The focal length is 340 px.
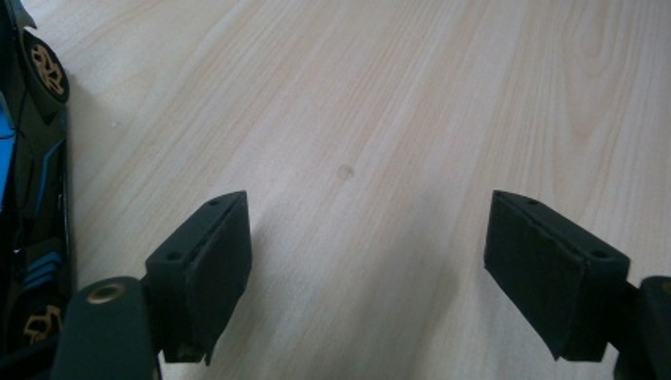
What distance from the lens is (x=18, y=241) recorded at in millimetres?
84

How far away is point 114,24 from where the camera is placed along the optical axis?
14.4cm

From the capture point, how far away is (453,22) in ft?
0.544

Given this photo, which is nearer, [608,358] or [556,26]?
[608,358]

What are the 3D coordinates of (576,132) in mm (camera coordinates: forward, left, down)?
(145, -103, -25)

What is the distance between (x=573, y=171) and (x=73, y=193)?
0.600 feet

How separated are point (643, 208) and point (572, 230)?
0.096m

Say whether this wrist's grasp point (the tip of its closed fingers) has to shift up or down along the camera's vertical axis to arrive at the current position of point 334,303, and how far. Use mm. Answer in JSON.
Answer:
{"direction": "down", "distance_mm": 27}

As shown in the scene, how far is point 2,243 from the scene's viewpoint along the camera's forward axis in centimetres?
8.1

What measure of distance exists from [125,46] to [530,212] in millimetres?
157

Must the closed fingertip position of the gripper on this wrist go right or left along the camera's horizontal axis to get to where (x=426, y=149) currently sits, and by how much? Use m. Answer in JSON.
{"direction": "right", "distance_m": 0.026}

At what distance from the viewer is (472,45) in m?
0.161

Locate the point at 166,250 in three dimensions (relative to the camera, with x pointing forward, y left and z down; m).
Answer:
(0.064, 0.031, 0.011)

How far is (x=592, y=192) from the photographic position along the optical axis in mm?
133

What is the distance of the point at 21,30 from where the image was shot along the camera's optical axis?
0.351ft

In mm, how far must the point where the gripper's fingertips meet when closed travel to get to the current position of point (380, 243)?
12

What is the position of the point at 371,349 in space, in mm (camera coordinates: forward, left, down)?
(102, -10, 47)

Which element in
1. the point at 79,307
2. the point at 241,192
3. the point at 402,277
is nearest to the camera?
the point at 79,307

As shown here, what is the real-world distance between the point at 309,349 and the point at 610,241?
11.5 centimetres

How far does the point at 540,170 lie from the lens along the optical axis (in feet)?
0.443

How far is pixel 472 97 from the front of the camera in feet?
0.483

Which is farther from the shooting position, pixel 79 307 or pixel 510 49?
pixel 510 49

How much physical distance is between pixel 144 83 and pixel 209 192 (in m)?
0.055

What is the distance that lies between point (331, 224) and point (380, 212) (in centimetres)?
1.8

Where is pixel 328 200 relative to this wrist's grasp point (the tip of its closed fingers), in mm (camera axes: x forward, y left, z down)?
(7, 12, -4)

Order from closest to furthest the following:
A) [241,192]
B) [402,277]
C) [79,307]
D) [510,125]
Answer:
1. [79,307]
2. [241,192]
3. [402,277]
4. [510,125]

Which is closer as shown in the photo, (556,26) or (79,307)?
(79,307)
